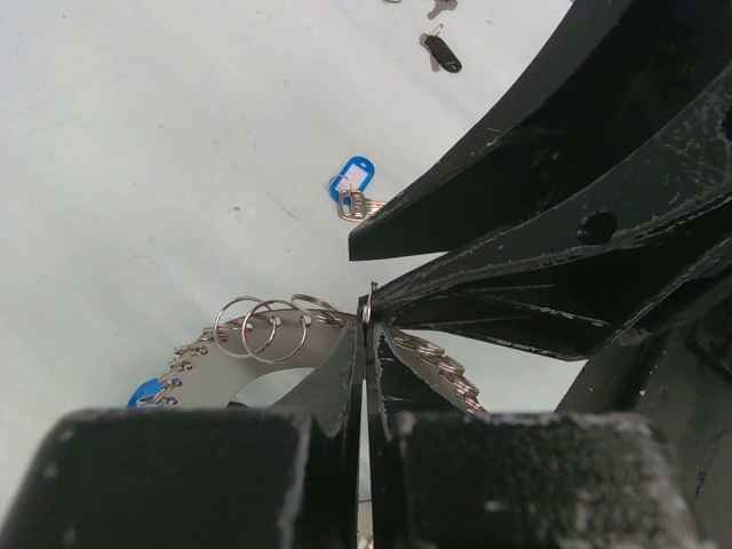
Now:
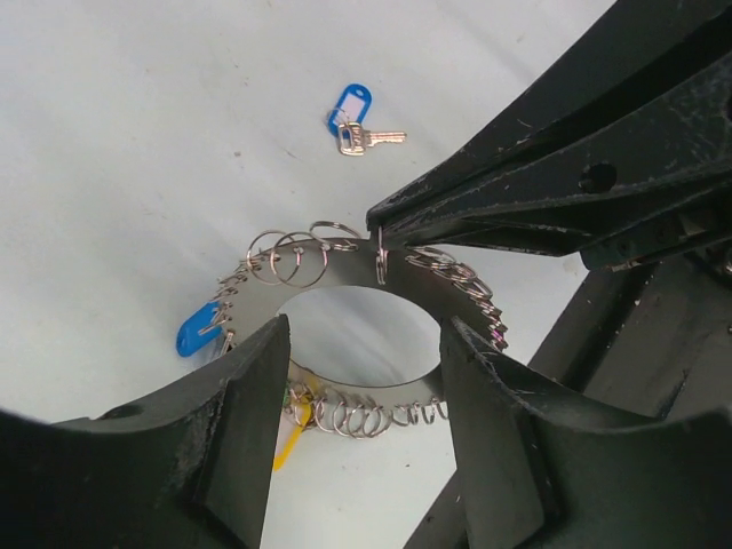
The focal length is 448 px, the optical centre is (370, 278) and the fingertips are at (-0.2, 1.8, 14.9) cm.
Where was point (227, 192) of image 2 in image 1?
[220, 245]
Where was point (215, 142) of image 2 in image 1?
[215, 195]
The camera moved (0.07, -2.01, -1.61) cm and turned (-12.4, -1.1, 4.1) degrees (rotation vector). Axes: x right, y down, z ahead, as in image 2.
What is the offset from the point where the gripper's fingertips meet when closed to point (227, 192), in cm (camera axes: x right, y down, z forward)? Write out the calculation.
In image 1: (220, 245)
Lens distortion: small
With the camera's turn undone = (220, 245) rotated by (12.4, 1.1, -4.1) degrees = (218, 156)
Parallax in y = 156 - 192 = -36 px
Pixels from centre = 156 - 278 = -122 px
Depth = (focal length * move down - pixels from centre * move ahead) / parallax = (448 * (-2.01) - (-122) * (-1.61)) / (-36) = (-900.48 - 196.42) / (-36) = -1096.9 / (-36) = 30.5 cm
Right of the camera = (x - centre x) * depth / focal length = (227 - 370) * 30.5 / 448 = -9.7 cm
Down from the camera = (y - centre y) * depth / focal length = (192 - 278) * 30.5 / 448 = -5.9 cm
From the fingertips = (right, down, depth) - fingertips = (-9.7, -5.9, 30.5) - (-0.2, 1.8, 14.9) = (-9.5, -7.7, 15.6) cm
Between the fingers? no
